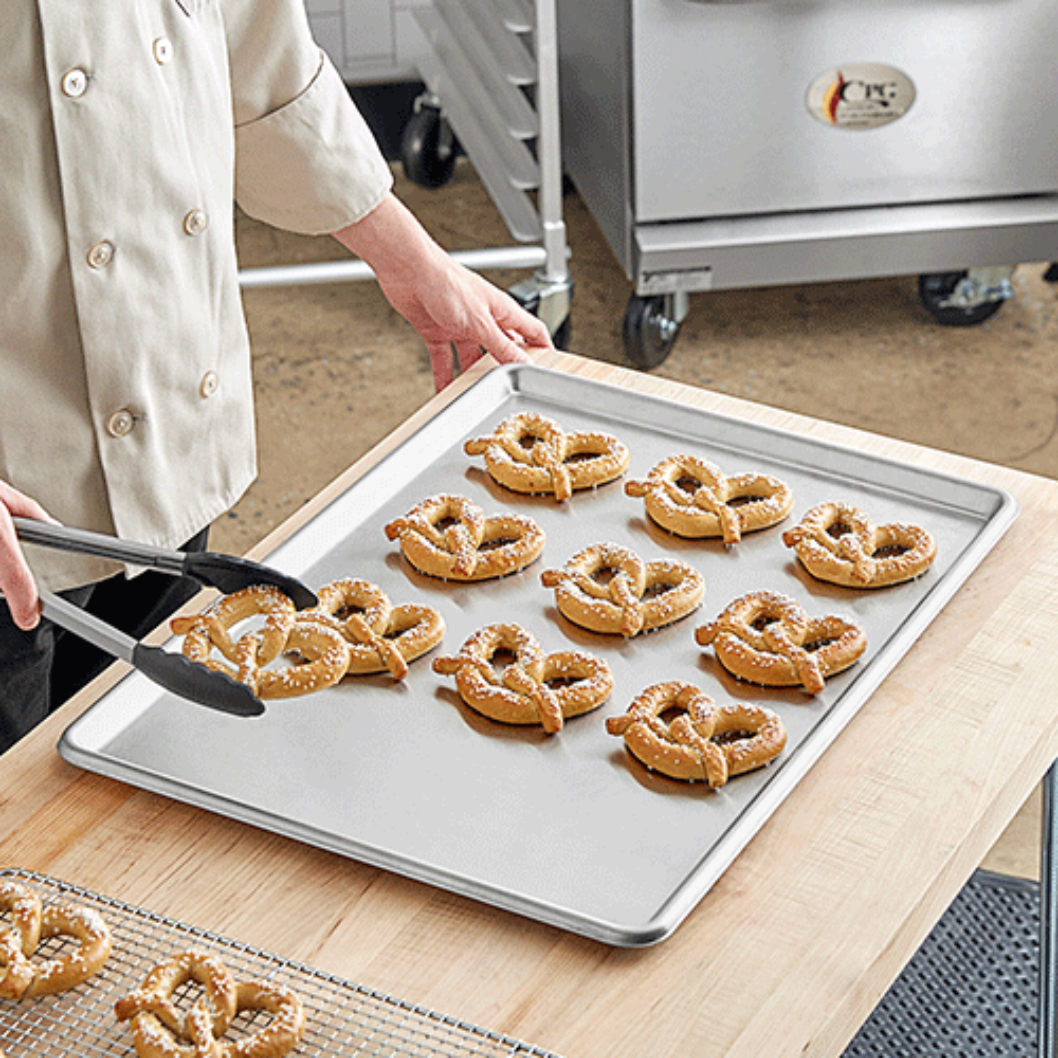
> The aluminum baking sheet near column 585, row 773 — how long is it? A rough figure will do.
Maybe 73 centimeters.
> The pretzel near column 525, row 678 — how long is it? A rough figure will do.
Maybe 14 centimeters.
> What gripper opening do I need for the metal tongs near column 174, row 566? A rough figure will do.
Approximately 9 centimeters.
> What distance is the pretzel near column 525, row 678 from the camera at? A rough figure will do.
The camera is 187 centimeters from the pretzel near column 525, row 678.
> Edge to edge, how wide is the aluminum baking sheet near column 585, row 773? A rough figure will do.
roughly 43 centimeters
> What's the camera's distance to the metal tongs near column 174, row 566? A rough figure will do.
About 176 centimeters from the camera.
